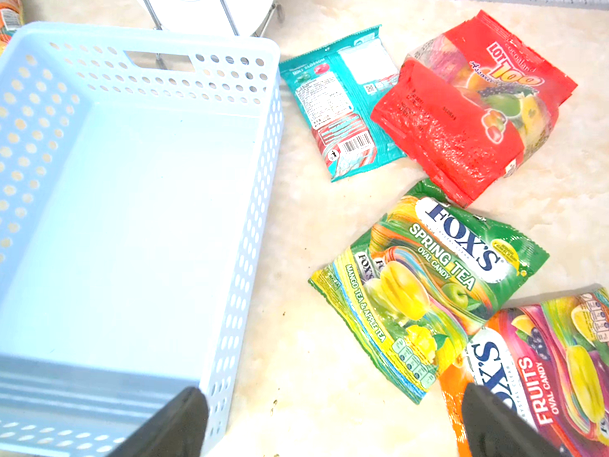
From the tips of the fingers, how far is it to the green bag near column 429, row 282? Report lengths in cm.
17.3
